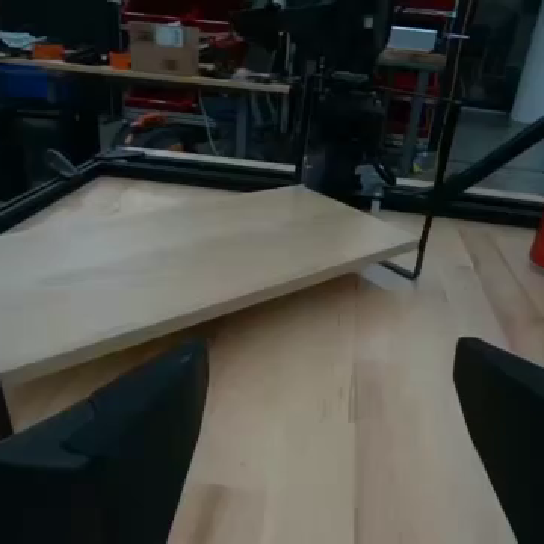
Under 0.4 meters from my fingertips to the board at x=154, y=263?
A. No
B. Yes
B
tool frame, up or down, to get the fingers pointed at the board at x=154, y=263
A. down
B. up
A
